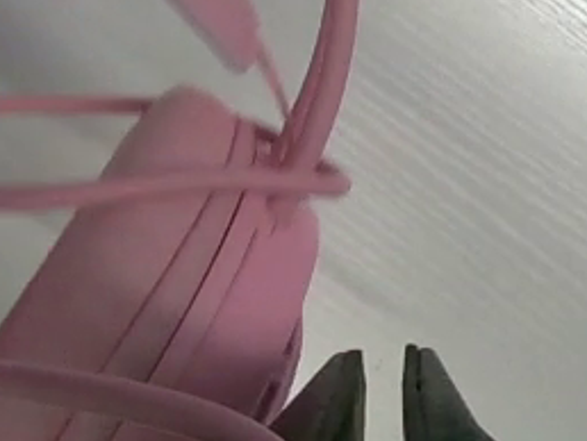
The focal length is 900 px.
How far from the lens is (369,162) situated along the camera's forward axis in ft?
1.101

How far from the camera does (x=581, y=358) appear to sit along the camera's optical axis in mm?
349

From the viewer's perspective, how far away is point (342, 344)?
13.68 inches

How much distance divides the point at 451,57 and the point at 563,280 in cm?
9.7

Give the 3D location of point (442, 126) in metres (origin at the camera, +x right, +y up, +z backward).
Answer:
(0.056, 0.035, -0.333)

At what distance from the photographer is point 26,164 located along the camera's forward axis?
0.334 m

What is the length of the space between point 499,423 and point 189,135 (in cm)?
8.7

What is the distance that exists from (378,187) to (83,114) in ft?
0.356

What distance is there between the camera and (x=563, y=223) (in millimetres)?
340

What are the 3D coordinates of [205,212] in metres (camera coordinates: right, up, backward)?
(-0.015, 0.001, -0.164)

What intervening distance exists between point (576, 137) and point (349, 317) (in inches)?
4.37

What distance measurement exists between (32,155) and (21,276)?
0.146 ft

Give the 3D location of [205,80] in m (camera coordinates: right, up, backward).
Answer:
(-0.030, 0.050, -0.330)

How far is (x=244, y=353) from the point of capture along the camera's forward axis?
165mm

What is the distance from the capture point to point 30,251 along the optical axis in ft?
1.116

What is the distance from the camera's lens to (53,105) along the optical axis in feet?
1.078

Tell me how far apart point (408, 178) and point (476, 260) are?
0.042 metres

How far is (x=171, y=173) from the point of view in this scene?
16.2 centimetres
